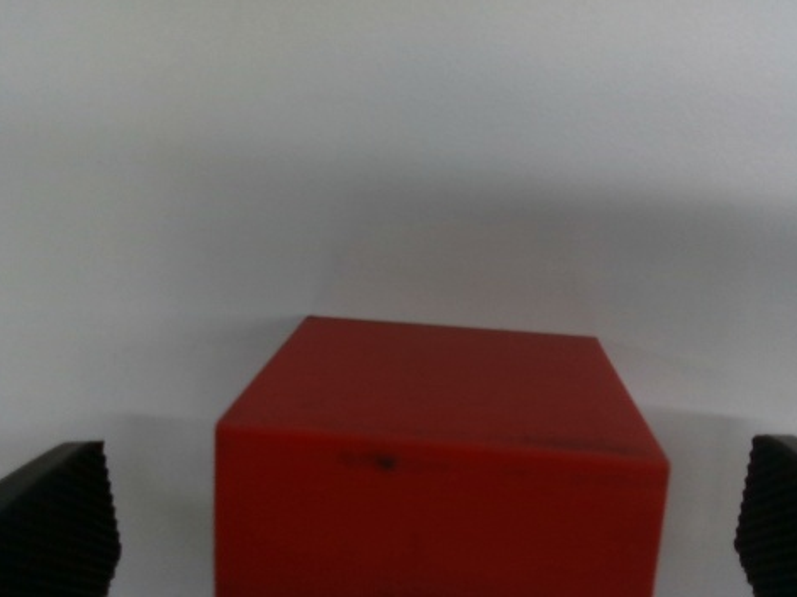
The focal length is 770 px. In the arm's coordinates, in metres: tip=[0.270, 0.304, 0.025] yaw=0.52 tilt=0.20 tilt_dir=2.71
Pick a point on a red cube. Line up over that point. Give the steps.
Red cube: pixel (445, 467)
Where the gripper would land: (444, 494)
Error right in the picture ≈ 0.002 m
Error up in the picture ≈ 0.015 m
Picture right, in the arm's axes = (cos(yaw), sin(yaw)) = (cos(0.52), sin(0.52)) = (0.868, 0.497)
Picture up, in the arm's axes = (-sin(yaw), cos(yaw)) = (-0.497, 0.868)
Move = error right · picture right + error up · picture up = 0.002 · (0.868, 0.497) + 0.015 · (-0.497, 0.868) = (-0.006, 0.014) m
New position = tip + move = (0.270, 0.304) + (-0.006, 0.014) = (0.264, 0.318) m
Length of the move = √((-0.006)² + 0.014²) = 0.015 m
Lined up to begin with (within 0.02 m)? 0.015 < 0.02, so yes
